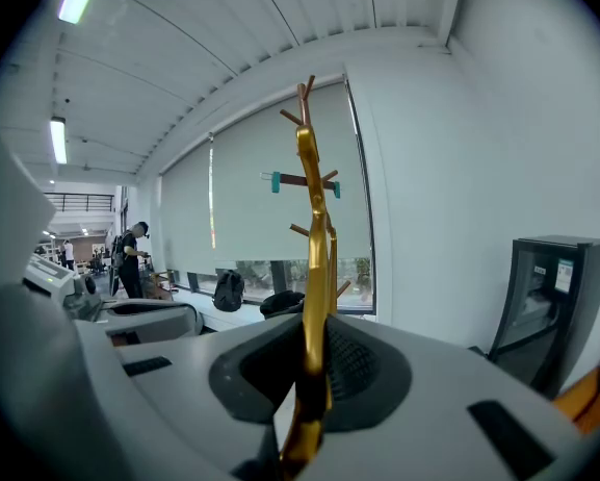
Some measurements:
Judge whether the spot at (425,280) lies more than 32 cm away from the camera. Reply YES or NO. YES
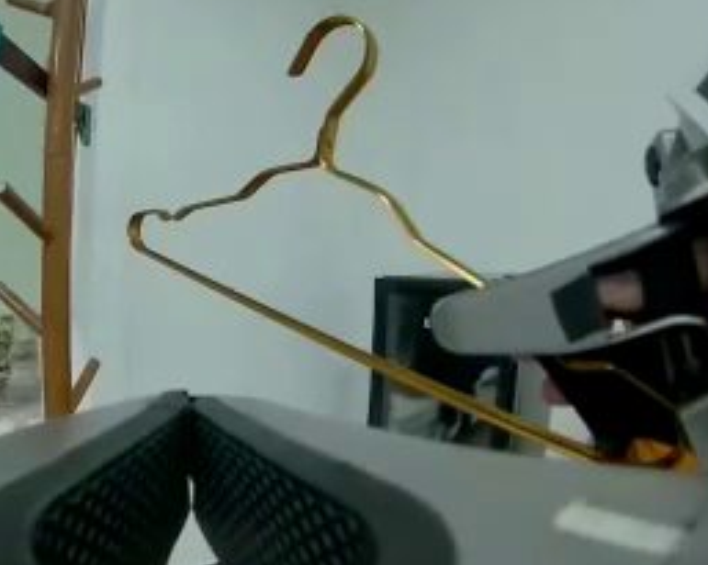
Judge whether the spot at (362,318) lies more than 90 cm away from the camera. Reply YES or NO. YES
